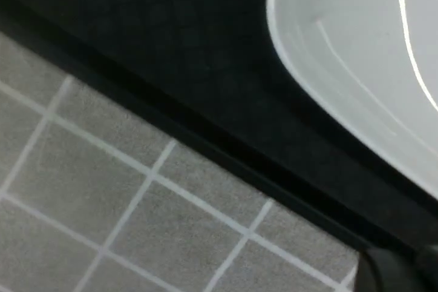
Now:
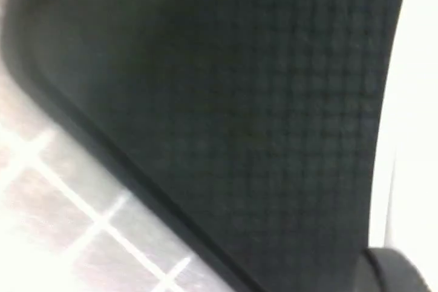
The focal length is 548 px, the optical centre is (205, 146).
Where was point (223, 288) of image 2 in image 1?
[233, 173]
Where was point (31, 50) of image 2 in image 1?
out of view
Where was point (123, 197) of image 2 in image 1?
[66, 77]
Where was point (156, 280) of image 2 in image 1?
[141, 174]
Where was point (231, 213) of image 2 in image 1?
[215, 72]
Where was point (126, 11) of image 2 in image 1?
out of view
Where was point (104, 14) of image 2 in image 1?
out of view
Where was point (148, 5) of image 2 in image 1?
out of view
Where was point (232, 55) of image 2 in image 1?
out of view
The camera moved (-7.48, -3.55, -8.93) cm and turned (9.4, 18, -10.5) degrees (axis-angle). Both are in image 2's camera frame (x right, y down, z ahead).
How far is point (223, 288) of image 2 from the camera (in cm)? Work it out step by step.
Same point in image 1: (233, 173)
Lens distortion: small
Without the rotation = (233, 173) rotated by (-9.4, -18, 10.5) degrees = (42, 256)
Parallax in x = 42 - 223 = -181 px
Pixels from centre = 42 - 205 = -163 px
Depth = (focal length * move right - pixels from centre * move ahead) / parallax = (548 * (-7.48) - (-163) * (-8.93)) / (-181) = (-4099.04 - 1455.59) / (-181) = -5554.63 / (-181) = 30.7 cm
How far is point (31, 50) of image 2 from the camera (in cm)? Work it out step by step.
Same point in image 1: out of view, so can't triangulate
Depth by eye ≈ 25.3 cm
